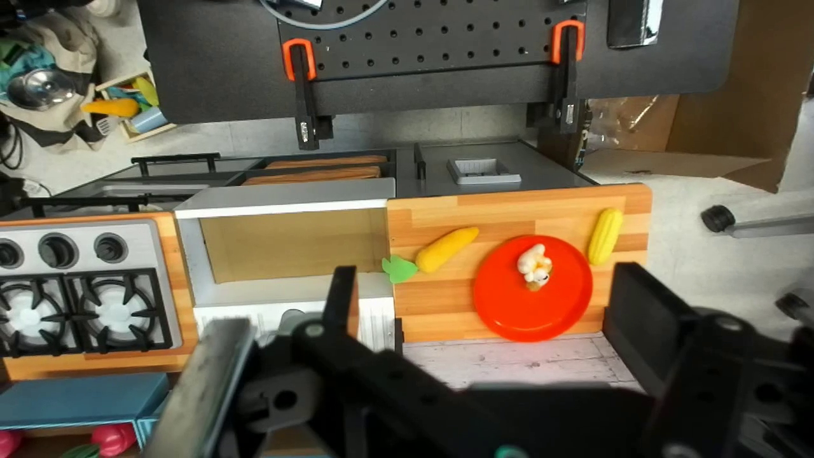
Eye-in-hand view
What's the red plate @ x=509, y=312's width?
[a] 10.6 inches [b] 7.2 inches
[b]
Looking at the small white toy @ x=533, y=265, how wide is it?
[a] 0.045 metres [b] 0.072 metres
[a]
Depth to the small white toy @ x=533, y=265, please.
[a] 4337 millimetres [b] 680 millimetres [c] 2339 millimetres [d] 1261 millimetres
[b]
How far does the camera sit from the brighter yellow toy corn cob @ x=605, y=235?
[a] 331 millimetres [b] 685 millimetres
[b]
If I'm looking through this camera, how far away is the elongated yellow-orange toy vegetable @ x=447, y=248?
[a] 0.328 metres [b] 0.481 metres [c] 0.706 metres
[c]
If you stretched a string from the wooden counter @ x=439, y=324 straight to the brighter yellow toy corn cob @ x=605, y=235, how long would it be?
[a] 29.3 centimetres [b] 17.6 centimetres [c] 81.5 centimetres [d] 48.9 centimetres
[a]
